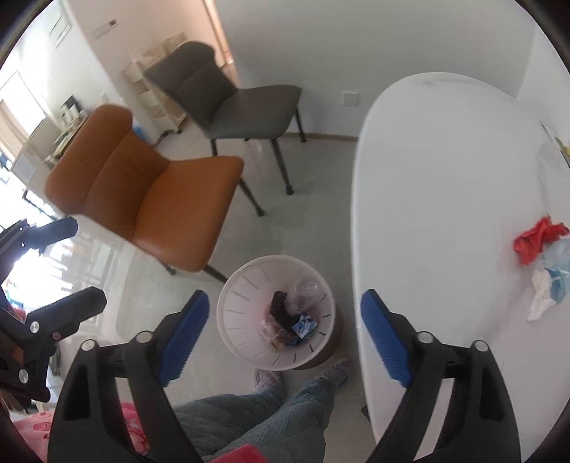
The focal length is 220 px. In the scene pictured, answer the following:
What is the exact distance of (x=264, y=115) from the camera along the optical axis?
856 mm

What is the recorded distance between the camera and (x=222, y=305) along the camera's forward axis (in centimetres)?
45.9

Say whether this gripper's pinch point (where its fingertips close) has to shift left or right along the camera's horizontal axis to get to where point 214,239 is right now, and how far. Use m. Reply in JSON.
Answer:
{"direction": "left", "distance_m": 0.211}

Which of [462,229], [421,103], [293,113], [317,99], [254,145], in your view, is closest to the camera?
[462,229]

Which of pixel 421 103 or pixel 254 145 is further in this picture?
pixel 254 145

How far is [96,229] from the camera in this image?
4.673ft

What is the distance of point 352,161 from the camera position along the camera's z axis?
122.5 centimetres

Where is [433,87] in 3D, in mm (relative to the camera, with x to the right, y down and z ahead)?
(375, -369, 360)

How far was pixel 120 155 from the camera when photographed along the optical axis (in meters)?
0.634

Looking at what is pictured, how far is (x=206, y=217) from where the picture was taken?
2.160 ft

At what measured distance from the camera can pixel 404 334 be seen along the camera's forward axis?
72 millimetres

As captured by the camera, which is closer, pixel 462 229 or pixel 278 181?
pixel 462 229

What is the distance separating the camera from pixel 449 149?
10.71 inches

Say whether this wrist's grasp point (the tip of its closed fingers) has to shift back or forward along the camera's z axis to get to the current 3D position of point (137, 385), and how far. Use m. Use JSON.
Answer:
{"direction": "back", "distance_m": 0.085}

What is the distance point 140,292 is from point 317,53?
1.638 meters

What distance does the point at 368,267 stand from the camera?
22.3cm

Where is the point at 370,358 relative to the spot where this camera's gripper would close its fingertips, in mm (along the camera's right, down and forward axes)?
(86, 89, 53)

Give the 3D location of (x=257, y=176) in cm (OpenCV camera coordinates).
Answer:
(-15.8, -34.8, 128.8)

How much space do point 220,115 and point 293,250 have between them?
0.753 meters

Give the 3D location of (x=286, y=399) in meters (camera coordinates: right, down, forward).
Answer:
(0.013, 0.708, 0.744)

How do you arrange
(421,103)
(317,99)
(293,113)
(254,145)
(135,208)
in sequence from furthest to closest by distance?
(254,145) > (317,99) > (293,113) > (135,208) > (421,103)

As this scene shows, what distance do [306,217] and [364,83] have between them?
796mm

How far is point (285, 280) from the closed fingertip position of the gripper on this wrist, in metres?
0.451

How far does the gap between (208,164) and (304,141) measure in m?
0.791

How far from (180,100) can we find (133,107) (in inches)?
43.75

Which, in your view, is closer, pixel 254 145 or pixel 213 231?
pixel 213 231

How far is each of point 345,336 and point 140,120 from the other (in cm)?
216.3
